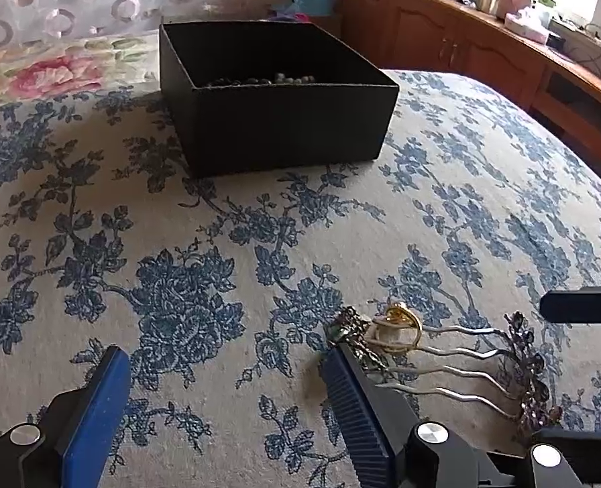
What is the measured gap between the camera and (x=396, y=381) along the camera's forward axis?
0.162m

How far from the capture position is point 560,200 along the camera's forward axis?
11.99 inches

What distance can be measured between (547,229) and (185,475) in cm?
28.0

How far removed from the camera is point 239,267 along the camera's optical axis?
0.620ft

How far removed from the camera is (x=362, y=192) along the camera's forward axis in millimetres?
247

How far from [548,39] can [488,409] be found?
5.496ft

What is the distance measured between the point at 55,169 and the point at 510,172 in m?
0.340

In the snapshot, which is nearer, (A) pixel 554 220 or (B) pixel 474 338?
(B) pixel 474 338

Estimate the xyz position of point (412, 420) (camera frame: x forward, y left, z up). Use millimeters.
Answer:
(85, -26, -39)

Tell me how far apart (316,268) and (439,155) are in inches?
6.55

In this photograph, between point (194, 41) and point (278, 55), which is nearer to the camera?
point (194, 41)

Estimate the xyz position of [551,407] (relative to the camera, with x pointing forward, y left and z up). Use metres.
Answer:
(0.164, -0.126, -0.077)

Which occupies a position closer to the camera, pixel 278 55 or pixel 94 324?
pixel 94 324

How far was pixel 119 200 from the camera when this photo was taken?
20.5cm

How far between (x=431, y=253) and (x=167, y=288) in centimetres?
14.0

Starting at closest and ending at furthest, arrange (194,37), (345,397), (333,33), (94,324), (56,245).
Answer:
(345,397)
(94,324)
(56,245)
(194,37)
(333,33)

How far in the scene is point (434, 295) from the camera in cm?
20.0

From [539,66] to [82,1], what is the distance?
194.5cm

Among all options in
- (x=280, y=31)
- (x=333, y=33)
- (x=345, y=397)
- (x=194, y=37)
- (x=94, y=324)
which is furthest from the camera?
(x=333, y=33)

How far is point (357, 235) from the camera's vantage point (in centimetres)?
22.0

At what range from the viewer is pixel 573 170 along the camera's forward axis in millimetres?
360

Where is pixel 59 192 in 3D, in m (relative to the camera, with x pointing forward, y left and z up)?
(0.201, 0.133, 0.030)

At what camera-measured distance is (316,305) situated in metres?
0.182
